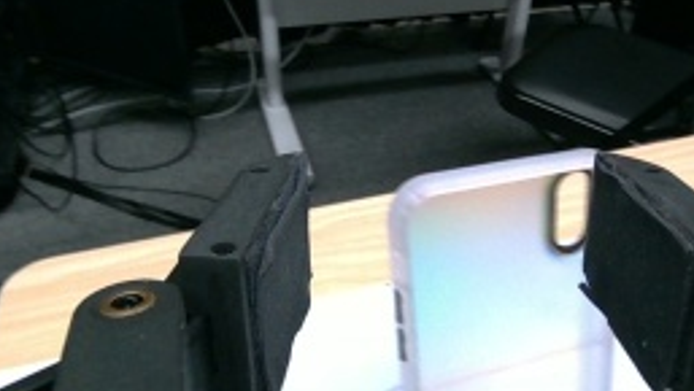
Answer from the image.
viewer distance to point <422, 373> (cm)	17.6
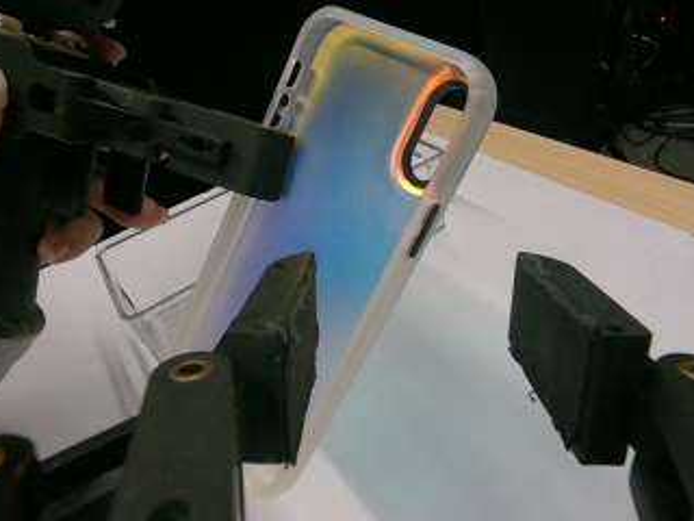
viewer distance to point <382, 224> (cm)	13.8
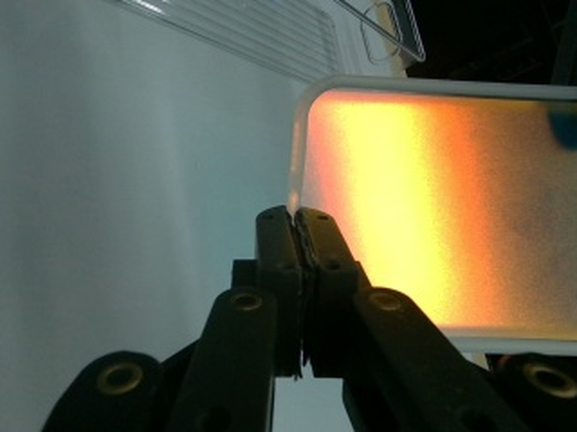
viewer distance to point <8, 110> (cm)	15.3
